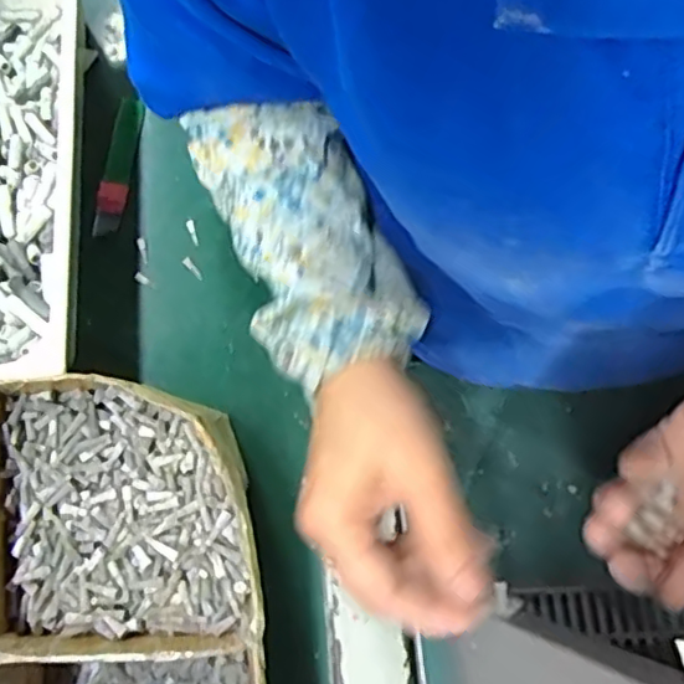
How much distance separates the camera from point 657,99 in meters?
0.22

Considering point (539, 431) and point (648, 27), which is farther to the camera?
point (539, 431)

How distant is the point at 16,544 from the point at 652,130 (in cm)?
35.4

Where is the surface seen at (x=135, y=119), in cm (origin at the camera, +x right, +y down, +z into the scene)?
(-16.3, -17.6, 54.3)

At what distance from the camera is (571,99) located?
22.5 cm

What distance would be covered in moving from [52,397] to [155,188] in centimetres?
20.4

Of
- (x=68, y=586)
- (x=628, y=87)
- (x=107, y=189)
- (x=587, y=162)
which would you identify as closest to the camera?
(x=628, y=87)

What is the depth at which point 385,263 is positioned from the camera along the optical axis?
370mm

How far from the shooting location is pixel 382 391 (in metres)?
0.32

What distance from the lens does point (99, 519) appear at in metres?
0.39

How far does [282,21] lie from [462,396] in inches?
12.85

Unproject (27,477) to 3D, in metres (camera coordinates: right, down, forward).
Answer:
(-0.177, 0.077, 0.390)

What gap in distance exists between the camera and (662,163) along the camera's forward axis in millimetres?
235

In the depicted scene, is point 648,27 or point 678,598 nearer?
point 648,27

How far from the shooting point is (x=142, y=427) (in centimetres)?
39.6

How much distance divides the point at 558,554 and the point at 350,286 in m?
0.27

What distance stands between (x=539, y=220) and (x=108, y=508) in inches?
10.82

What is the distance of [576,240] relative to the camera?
0.27 meters

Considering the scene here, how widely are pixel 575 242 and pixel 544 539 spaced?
0.991ft

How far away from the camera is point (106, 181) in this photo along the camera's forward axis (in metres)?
0.52

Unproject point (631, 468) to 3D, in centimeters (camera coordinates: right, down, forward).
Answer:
(11.3, 5.0, 31.7)

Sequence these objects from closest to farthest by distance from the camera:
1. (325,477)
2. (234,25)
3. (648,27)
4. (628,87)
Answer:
1. (648,27)
2. (628,87)
3. (234,25)
4. (325,477)
